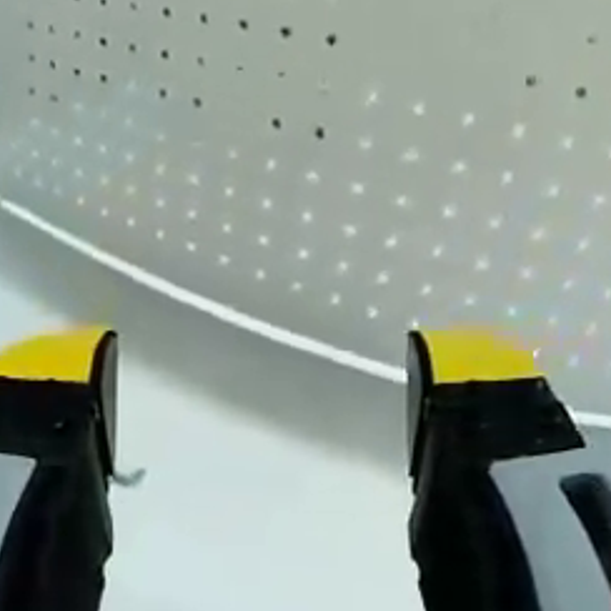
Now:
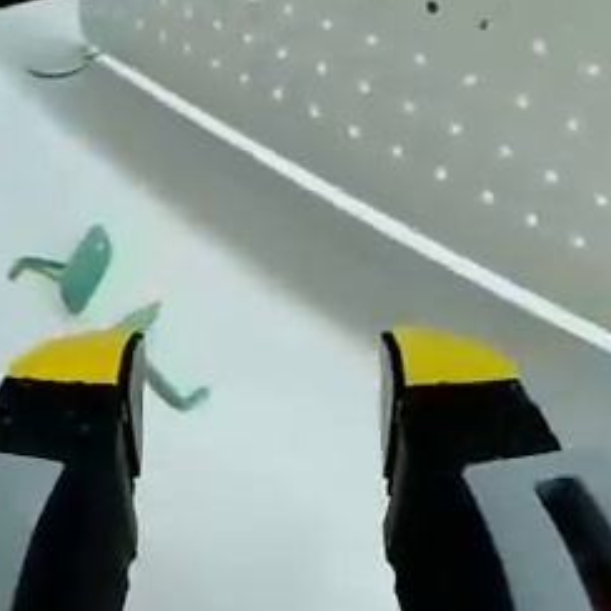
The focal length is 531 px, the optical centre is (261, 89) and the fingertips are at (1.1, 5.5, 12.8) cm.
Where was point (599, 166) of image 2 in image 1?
[475, 238]
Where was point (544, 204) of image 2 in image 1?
[433, 276]
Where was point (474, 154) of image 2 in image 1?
[366, 246]
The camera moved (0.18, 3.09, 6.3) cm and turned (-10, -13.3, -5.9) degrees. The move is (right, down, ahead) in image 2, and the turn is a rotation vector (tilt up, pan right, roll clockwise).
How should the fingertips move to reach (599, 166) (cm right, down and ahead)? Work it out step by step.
Match in image 1: (475, 238)
Lens distortion: too large to triangulate
Depth: about 18.9 cm
Right of the camera: about 14.2 cm
Down from the camera: about 3.3 cm
Offset = (right, down, depth) - fingertips = (14.2, 3.3, 18.9) - (1.1, 5.5, 12.8) = (13.1, -2.2, 6.1) cm
Between the fingers? no
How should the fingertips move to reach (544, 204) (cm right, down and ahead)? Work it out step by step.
Match in image 1: (433, 276)
Lens distortion: too large to triangulate
Depth: about 21.1 cm
Right of the camera: about 12.8 cm
Down from the camera: about 5.2 cm
Offset = (right, down, depth) - fingertips = (12.8, 5.2, 21.1) - (1.1, 5.5, 12.8) = (11.7, -0.3, 8.3) cm
Between the fingers? no
